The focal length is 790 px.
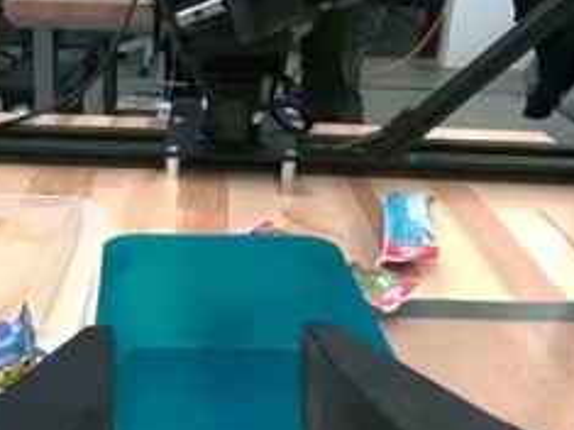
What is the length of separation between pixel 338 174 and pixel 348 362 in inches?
26.45

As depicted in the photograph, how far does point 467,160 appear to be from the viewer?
793 mm

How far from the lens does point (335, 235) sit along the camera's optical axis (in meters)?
0.630

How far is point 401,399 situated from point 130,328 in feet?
1.216

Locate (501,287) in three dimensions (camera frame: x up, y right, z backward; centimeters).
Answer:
(-4.9, 14.1, -56.6)

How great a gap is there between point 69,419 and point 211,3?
1.700 ft

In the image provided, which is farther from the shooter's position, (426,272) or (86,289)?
(426,272)

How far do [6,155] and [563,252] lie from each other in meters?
0.490

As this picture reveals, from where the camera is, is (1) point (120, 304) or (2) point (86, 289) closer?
(1) point (120, 304)

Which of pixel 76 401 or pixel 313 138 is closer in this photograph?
pixel 76 401

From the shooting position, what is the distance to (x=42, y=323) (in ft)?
1.503

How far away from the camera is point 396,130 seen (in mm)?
778

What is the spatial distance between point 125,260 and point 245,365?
0.088 meters

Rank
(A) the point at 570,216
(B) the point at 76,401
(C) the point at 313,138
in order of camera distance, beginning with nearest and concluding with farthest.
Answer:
(B) the point at 76,401 < (A) the point at 570,216 < (C) the point at 313,138

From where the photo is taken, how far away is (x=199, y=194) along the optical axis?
69.4 cm

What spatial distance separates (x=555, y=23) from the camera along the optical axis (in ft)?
2.484

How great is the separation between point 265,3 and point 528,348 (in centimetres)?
27.5

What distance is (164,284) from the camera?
43.4 cm

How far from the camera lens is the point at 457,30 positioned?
389.0 cm

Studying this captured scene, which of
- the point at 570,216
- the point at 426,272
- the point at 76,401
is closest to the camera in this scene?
the point at 76,401

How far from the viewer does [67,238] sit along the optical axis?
57.8 centimetres

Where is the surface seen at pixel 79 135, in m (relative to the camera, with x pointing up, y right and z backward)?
(0.081, -0.212, -0.785)

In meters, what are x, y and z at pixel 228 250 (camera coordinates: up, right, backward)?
(-0.020, -0.033, -0.434)
